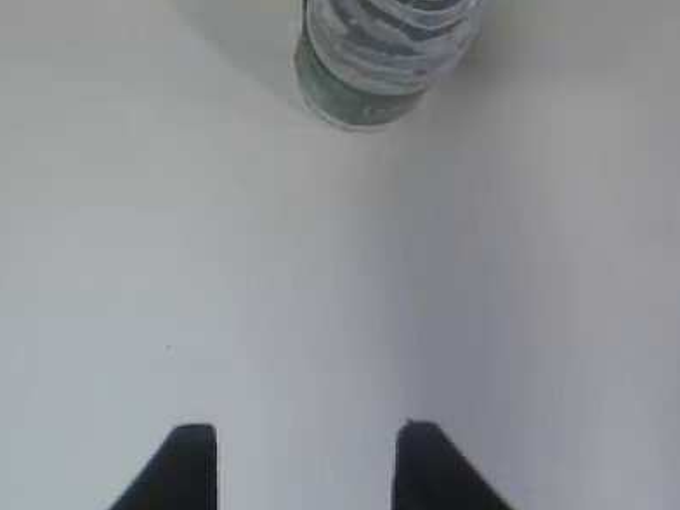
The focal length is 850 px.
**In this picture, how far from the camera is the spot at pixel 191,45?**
around 392mm

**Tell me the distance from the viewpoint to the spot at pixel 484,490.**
around 99mm

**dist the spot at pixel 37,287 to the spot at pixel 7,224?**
around 31mm

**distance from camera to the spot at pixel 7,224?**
around 379mm

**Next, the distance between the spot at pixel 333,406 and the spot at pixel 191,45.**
around 179mm

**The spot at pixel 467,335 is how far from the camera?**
around 399mm

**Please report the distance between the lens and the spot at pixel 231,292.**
around 388mm

